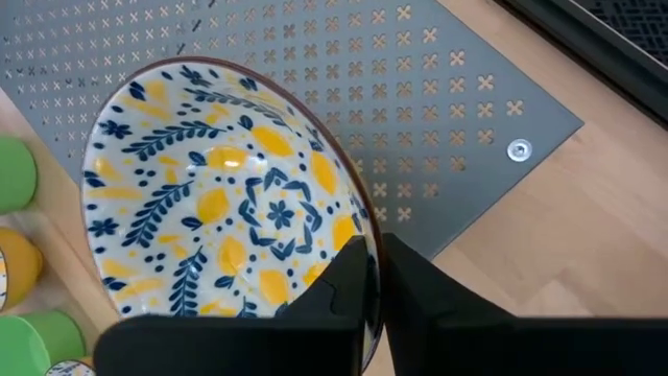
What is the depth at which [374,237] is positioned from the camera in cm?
9.0

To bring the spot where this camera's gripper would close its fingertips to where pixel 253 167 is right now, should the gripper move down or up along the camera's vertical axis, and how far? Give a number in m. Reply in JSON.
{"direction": "up", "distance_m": 0.029}

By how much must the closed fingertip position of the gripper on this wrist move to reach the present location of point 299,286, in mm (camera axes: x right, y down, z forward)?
(-26, 22, 35)

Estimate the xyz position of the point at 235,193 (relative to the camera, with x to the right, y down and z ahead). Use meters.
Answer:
(-0.046, 0.001, 0.153)

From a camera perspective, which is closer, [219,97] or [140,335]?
[140,335]

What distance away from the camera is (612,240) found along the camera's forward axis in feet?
0.794

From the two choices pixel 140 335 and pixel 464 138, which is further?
pixel 464 138

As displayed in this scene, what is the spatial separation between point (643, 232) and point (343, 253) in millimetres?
262

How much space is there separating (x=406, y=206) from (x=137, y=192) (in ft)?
0.396

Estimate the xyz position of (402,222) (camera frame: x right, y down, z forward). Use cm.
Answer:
(3.0, 1.4, 15.3)

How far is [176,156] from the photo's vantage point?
0.487ft

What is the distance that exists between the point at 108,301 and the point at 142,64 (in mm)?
340

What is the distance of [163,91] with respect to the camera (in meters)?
0.122

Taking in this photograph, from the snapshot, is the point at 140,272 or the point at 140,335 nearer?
the point at 140,335

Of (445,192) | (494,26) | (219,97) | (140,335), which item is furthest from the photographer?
(494,26)

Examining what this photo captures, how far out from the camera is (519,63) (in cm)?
25.6

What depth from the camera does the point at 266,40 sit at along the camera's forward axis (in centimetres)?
17.0

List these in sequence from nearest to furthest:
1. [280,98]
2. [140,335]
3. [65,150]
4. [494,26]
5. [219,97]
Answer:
[140,335] < [280,98] < [219,97] < [65,150] < [494,26]

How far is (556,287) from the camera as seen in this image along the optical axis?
0.254 m

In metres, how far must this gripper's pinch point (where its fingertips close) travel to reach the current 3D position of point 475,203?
0.061

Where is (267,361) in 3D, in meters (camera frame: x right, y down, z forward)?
(-0.007, 0.018, 0.036)

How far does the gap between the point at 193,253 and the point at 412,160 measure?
0.360 feet

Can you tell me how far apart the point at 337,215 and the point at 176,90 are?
2.95 inches

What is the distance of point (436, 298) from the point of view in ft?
0.212

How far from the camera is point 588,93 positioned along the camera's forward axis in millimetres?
243

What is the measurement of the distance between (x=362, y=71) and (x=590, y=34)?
190mm

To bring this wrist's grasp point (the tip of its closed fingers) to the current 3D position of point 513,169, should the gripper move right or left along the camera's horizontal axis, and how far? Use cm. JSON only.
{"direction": "right", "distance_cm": 6.3}
